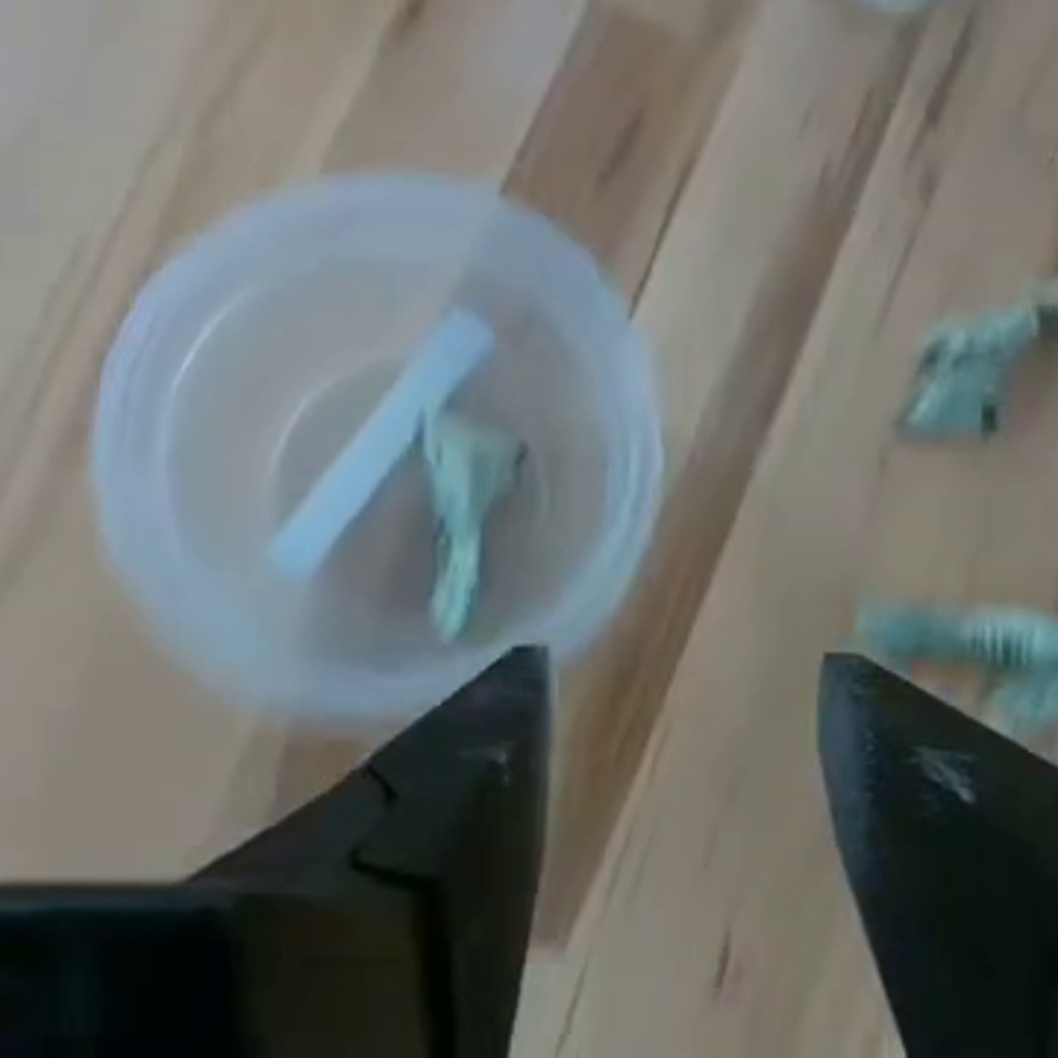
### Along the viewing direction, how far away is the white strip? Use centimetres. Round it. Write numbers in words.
twenty-four centimetres

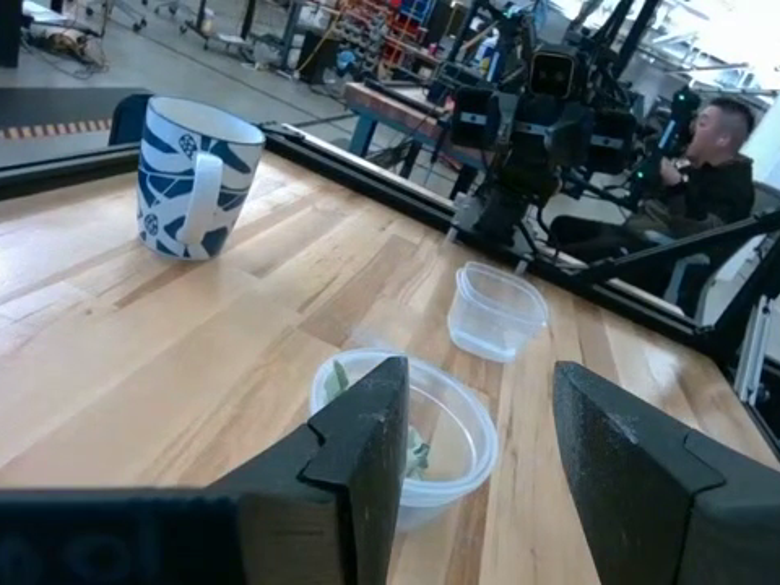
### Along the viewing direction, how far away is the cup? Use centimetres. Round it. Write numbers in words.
thirty-eight centimetres

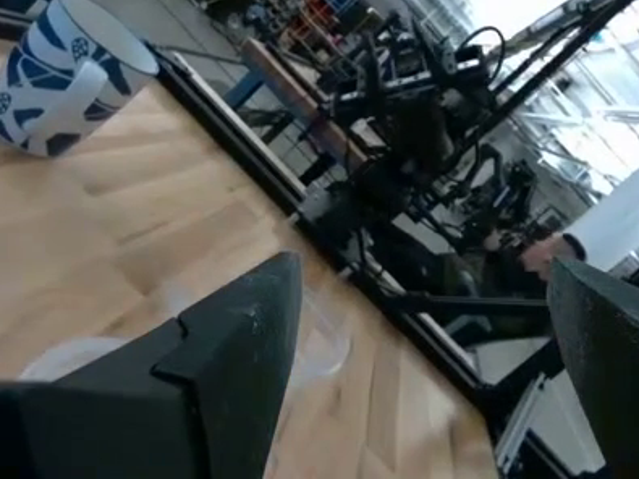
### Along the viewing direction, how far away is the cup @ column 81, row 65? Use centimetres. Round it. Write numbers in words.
thirty-seven centimetres

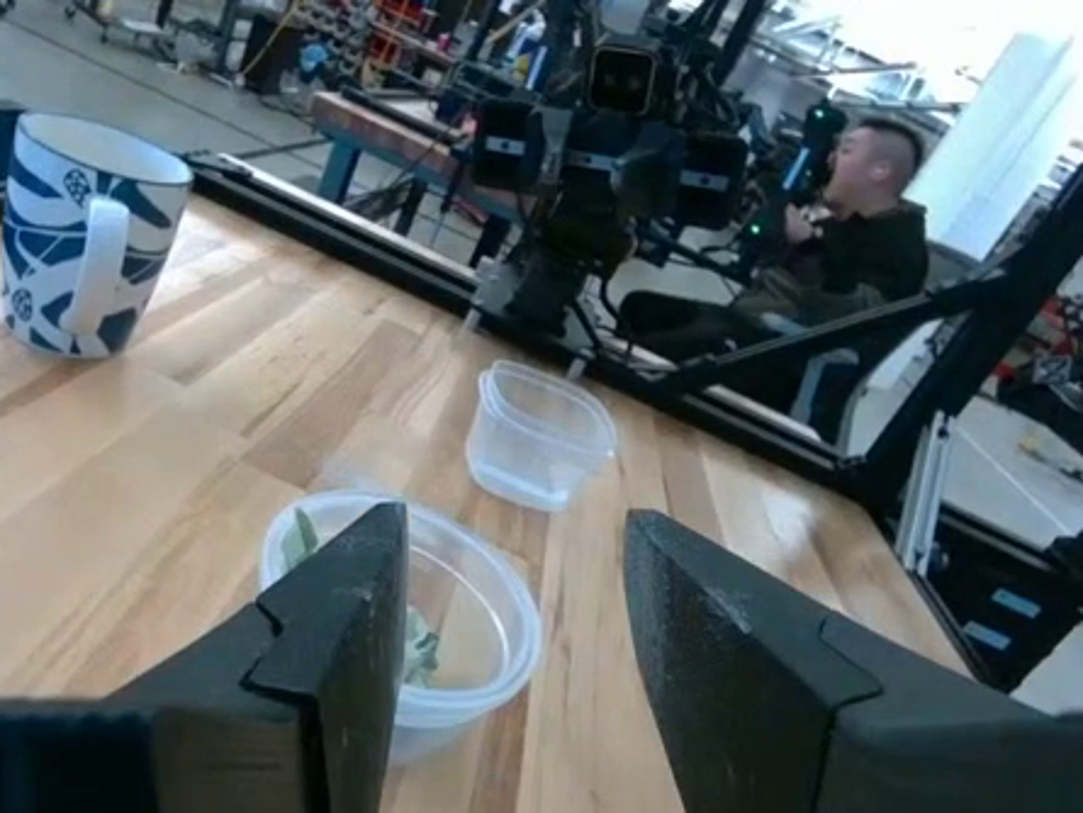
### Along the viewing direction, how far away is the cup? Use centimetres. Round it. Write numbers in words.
thirty-eight centimetres

